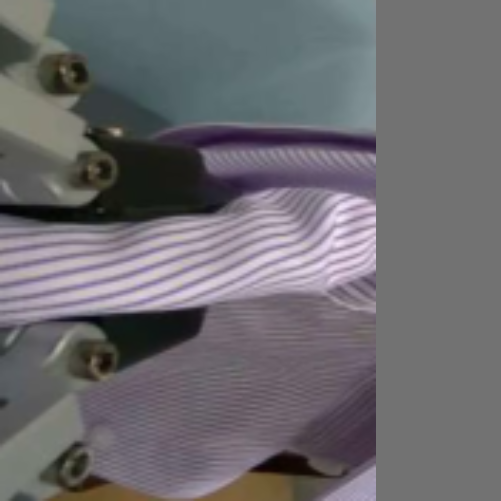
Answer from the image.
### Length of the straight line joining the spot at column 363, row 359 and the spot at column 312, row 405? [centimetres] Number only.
2.4

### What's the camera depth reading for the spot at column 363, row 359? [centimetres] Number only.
18.1

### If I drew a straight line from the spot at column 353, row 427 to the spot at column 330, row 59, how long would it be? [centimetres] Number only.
72.8

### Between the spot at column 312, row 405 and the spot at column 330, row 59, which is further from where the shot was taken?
spot at column 330, row 59

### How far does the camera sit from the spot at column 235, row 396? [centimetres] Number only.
19.3

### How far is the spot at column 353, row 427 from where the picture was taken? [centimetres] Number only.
18.5

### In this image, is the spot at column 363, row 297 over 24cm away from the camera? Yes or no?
no

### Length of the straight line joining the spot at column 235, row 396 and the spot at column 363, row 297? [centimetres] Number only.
7.1

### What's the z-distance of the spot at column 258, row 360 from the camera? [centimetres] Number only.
19.0

